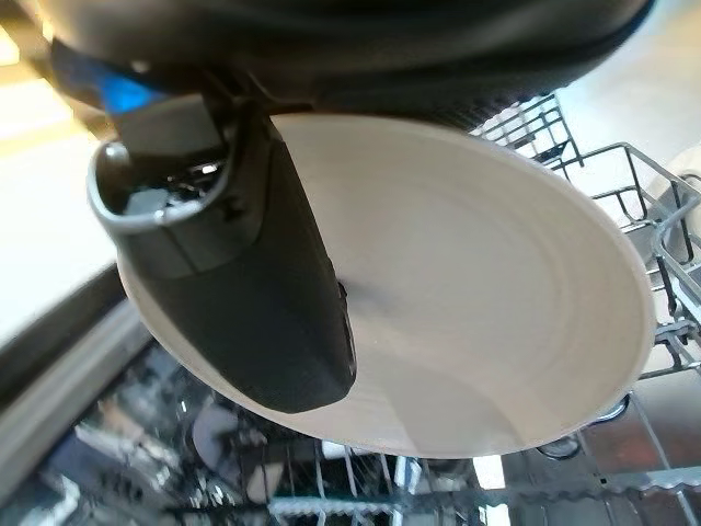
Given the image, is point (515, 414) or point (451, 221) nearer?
point (451, 221)

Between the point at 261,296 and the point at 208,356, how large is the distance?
0.021 m

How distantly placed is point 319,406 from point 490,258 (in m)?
0.076

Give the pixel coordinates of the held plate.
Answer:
(460, 297)

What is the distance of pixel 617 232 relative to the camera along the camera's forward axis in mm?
86

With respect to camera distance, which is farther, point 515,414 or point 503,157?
point 515,414

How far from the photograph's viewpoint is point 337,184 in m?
0.098

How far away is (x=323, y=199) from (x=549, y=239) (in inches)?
2.74

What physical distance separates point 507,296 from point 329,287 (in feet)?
0.276

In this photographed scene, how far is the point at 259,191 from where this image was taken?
0.170 ft

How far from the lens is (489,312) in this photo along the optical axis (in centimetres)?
13.5

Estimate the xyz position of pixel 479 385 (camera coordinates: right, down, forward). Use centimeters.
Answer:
(6.5, 5.5, 16.5)

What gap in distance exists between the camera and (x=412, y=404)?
0.597ft

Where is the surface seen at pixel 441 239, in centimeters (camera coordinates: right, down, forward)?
(3.2, -1.2, 11.4)

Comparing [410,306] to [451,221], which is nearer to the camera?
[451,221]

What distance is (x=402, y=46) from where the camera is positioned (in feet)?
0.151

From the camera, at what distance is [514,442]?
0.517ft

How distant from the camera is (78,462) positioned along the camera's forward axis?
147 mm
